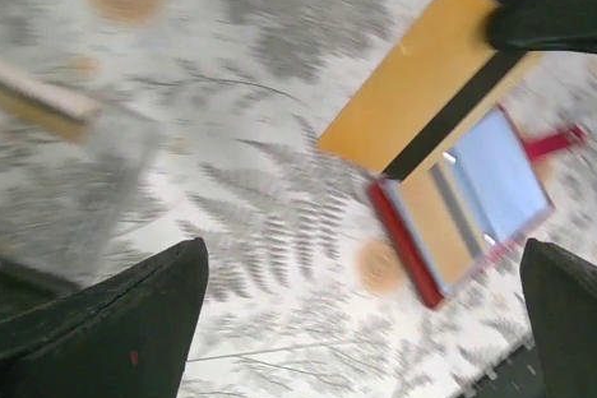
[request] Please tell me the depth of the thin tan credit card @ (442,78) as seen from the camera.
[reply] Roughly 0.204 meters from the viewpoint.
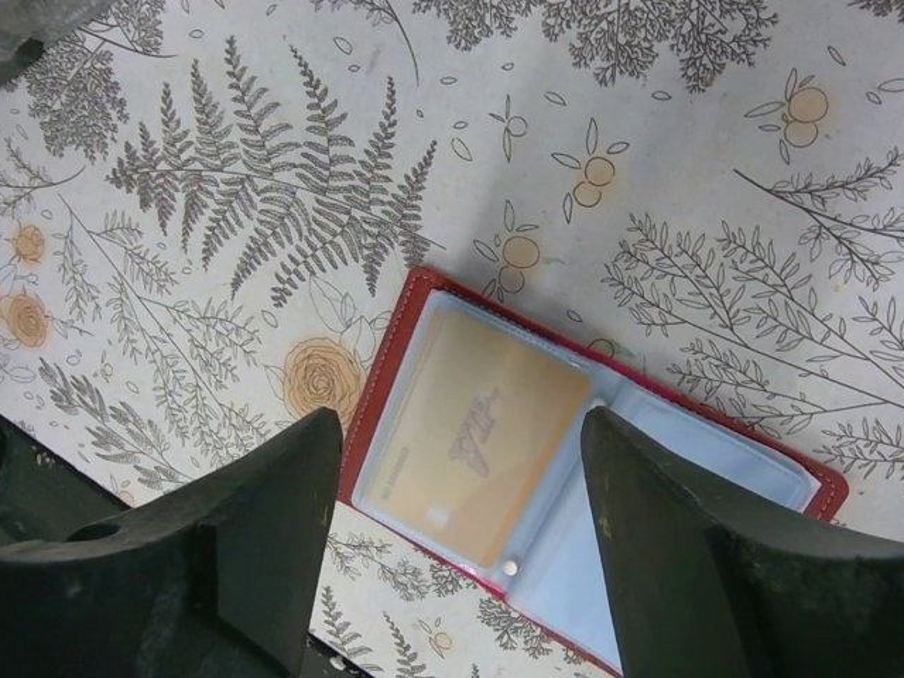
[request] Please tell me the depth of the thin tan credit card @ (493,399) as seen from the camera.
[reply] Roughly 0.213 meters from the viewpoint.
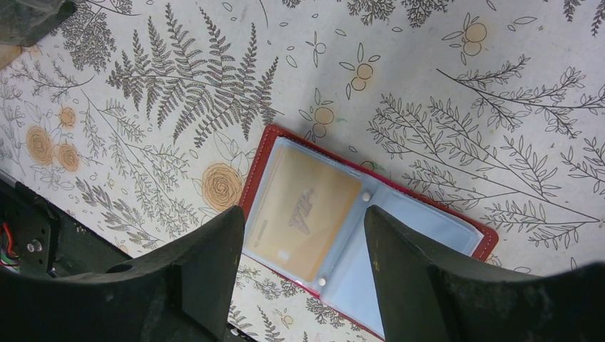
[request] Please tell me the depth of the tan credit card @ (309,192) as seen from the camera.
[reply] Roughly 0.203 meters from the viewpoint.
